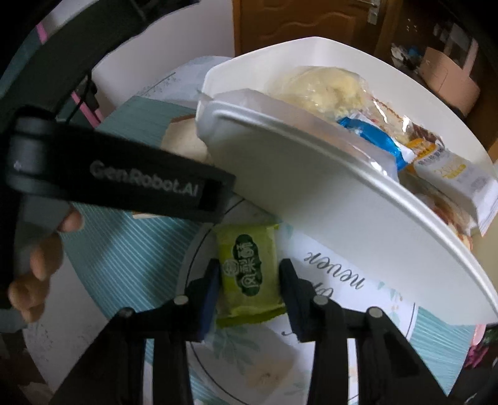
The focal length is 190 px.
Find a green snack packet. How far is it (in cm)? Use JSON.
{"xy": [251, 298], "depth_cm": 10.6}
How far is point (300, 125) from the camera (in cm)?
6.8
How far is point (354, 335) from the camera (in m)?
0.064
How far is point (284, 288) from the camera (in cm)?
10.2
